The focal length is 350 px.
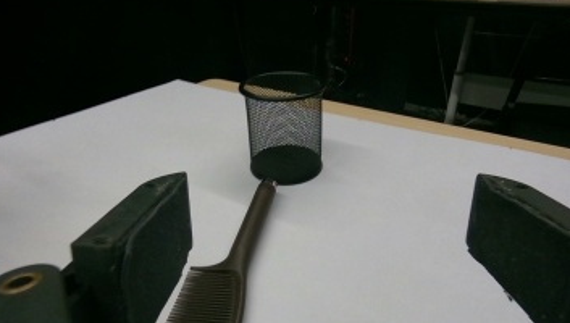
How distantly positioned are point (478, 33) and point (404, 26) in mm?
364

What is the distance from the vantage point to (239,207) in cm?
34.3

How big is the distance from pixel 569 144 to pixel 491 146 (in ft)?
2.139

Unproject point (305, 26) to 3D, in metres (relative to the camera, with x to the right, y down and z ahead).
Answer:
(0.104, -0.653, 1.711)

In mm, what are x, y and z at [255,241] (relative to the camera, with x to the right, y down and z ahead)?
(-23, 65, 287)

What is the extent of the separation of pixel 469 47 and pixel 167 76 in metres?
1.230

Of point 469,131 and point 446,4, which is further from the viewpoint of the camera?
point 446,4

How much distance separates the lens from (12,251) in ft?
0.987

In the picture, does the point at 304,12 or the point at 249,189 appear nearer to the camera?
the point at 249,189

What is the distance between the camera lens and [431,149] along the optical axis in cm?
43.3

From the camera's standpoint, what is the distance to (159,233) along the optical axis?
7.8 centimetres

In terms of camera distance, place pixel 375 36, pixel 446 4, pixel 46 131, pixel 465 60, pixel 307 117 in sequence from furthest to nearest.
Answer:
pixel 375 36 → pixel 465 60 → pixel 446 4 → pixel 46 131 → pixel 307 117

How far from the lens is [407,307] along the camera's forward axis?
9.28 inches

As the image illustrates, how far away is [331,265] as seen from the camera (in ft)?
0.895

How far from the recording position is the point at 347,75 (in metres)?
2.160

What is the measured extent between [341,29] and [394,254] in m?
1.975

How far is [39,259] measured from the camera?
0.954 feet

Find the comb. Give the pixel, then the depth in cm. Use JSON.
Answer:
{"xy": [207, 315], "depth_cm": 22.7}
